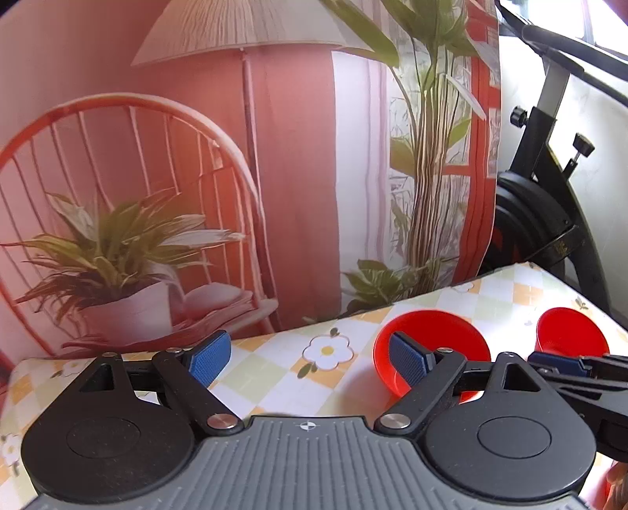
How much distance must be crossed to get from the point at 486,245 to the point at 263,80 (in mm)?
608

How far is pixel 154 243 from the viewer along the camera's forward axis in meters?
0.33

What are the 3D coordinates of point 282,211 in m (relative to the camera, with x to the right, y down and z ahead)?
(-0.034, -0.072, 0.394)

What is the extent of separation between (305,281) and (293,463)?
17.16 inches

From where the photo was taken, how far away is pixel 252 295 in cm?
45.1

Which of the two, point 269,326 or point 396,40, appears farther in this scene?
point 269,326

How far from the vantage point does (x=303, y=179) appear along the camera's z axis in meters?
0.38

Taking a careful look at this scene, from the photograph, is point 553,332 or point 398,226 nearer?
point 553,332

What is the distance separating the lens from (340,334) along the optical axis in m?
0.36

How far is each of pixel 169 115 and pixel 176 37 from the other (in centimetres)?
8.9

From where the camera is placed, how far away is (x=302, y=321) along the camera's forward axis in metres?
0.52

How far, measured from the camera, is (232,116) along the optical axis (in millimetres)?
293

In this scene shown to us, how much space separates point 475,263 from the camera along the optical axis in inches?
24.71

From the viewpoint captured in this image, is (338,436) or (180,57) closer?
(338,436)

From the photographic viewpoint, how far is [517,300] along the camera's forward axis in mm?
359

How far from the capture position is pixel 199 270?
0.38 metres

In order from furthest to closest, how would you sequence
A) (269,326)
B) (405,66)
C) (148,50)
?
(269,326)
(405,66)
(148,50)

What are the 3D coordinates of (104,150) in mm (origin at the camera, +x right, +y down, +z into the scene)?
(-219, -124, 242)

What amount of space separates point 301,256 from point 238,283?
0.10 meters

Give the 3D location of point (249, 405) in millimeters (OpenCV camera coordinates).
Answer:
(-62, 149, 283)

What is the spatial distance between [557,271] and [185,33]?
84.2 cm

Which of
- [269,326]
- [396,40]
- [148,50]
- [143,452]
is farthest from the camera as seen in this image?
[269,326]

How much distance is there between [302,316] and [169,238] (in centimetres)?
27.0
